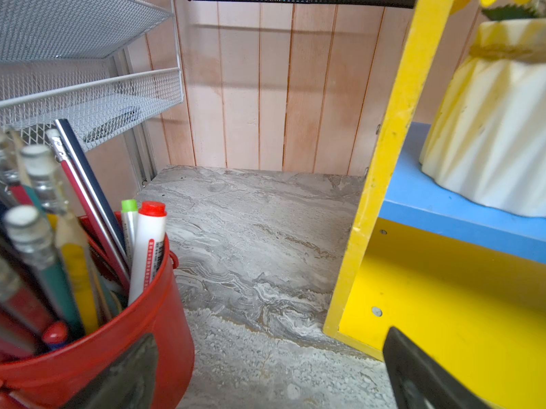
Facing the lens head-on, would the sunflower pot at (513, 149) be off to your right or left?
Left
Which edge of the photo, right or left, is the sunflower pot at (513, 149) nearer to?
Right
